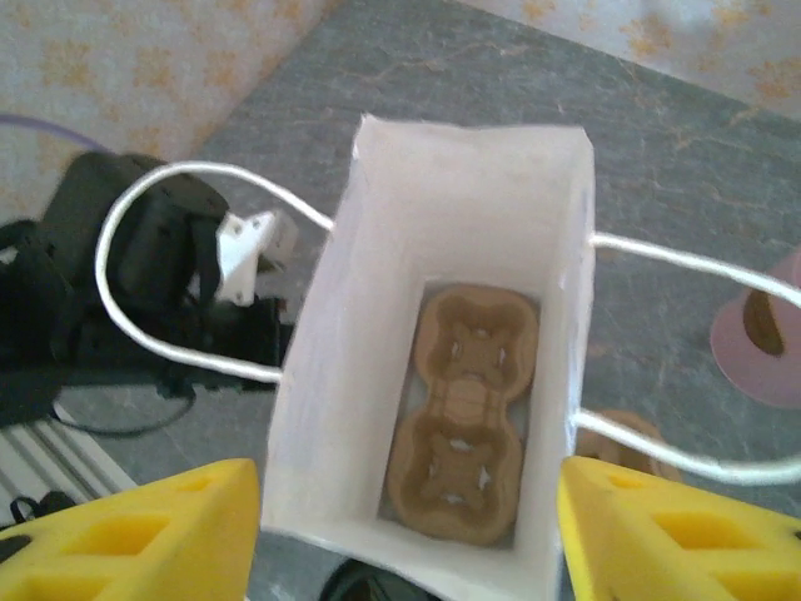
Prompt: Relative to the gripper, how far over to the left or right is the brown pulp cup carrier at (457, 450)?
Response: Just about 4.5 centimetres to the right.

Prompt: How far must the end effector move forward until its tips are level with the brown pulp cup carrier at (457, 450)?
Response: About 25.9 centimetres.

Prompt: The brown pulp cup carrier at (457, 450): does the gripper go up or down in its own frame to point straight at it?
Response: Move the gripper down.

